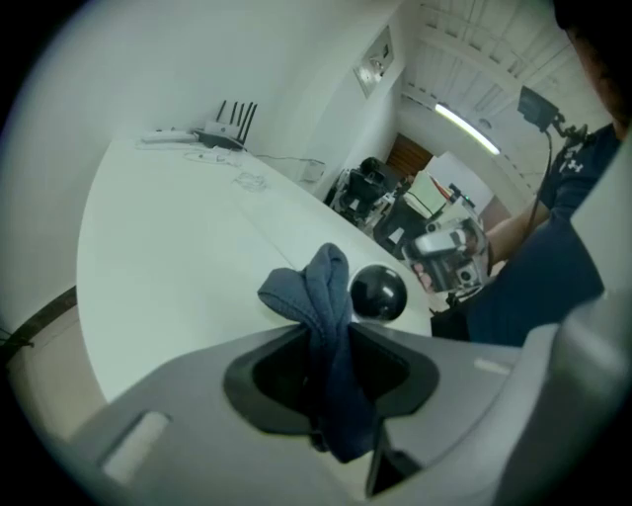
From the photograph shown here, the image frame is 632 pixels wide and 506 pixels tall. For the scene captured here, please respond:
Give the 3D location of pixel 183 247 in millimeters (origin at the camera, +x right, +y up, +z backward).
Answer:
(-185, 4, -156)

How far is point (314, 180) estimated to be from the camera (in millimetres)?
1397

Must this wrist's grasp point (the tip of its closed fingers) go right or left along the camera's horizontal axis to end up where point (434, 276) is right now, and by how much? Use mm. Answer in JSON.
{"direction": "right", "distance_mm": 152}

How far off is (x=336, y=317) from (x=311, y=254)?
181mm

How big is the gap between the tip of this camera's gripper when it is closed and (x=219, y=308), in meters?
0.120

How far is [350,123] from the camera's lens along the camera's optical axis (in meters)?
1.123

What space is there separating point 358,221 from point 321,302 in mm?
2161

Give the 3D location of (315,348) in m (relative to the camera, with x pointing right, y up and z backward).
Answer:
(-0.005, -0.071, -0.097)

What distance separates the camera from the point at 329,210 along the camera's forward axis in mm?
491

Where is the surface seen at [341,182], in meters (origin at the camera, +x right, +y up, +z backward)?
(0.279, 0.983, -2.006)

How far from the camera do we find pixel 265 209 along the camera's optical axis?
0.315 m

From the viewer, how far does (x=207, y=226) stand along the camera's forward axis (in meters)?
0.201

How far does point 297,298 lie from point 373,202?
1934 mm

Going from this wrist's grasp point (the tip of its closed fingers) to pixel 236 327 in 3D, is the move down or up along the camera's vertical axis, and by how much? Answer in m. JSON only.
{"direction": "down", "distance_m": 0.026}

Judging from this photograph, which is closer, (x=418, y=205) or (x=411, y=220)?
(x=418, y=205)

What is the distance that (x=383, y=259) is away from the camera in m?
0.409

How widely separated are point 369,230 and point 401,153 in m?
3.314

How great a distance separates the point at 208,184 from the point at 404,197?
1.318 meters

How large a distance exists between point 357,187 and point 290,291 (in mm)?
1832

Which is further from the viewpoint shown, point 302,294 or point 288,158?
point 288,158

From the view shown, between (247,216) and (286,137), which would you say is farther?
(286,137)

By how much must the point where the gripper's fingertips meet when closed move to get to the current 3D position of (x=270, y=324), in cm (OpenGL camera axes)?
(-6.5, -2.9, -4.1)

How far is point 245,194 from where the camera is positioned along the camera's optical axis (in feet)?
1.047

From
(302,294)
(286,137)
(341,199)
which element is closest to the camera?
(302,294)

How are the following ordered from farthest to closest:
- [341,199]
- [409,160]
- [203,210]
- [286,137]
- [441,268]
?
[409,160] → [341,199] → [286,137] → [203,210] → [441,268]

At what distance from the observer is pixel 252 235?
0.237 meters

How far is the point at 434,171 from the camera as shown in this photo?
3087 mm
